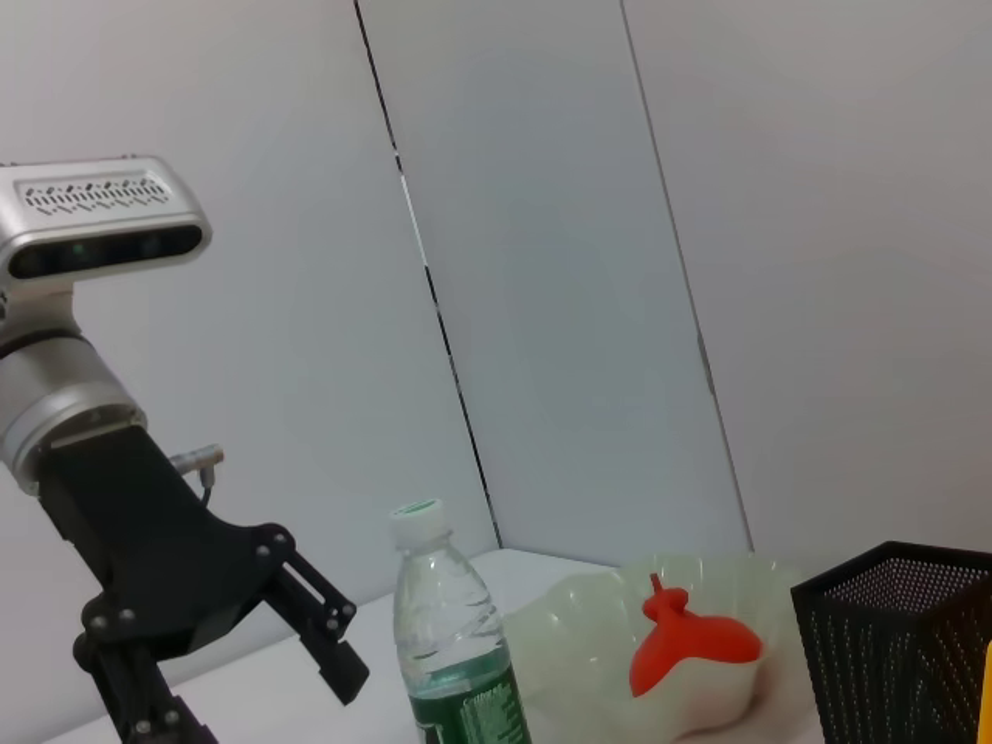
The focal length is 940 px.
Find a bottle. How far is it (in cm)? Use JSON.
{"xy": [453, 650], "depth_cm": 50.3}
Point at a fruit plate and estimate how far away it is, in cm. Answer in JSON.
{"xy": [574, 639], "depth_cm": 66.8}
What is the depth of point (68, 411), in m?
0.384
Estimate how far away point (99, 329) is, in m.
0.890
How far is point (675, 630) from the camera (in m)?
0.564
